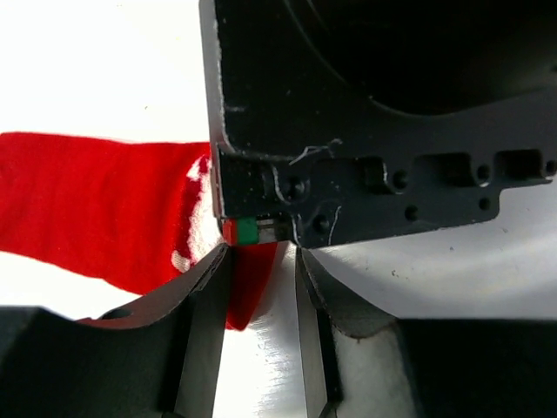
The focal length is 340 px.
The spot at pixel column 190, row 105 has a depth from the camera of 18.8 cm.
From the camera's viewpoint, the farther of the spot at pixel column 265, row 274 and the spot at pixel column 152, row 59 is the spot at pixel column 152, row 59.
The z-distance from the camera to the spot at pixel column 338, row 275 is 15.0 cm.
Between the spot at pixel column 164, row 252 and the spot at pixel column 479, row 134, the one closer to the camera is the spot at pixel column 479, row 134.
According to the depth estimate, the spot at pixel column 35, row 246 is 21.4 cm from the camera.
